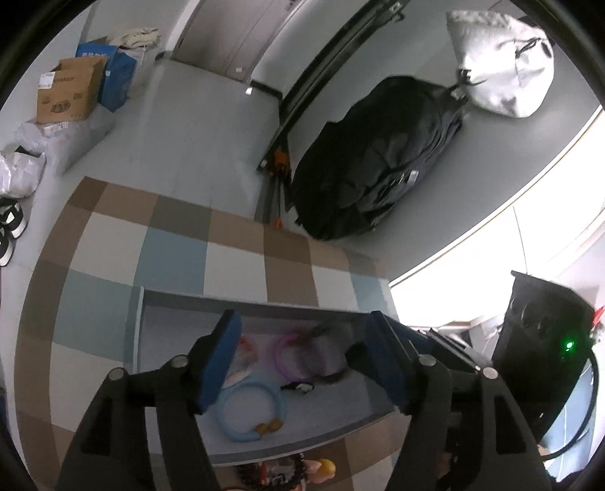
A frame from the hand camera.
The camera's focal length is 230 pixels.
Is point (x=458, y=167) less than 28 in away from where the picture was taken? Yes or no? Yes.
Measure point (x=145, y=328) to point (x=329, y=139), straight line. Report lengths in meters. 0.519 m.
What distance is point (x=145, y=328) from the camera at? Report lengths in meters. 0.139 m.
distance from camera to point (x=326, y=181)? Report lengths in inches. 18.8 in.
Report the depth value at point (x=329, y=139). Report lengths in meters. 0.496 m.
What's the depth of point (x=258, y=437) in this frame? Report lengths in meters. 0.134 m.
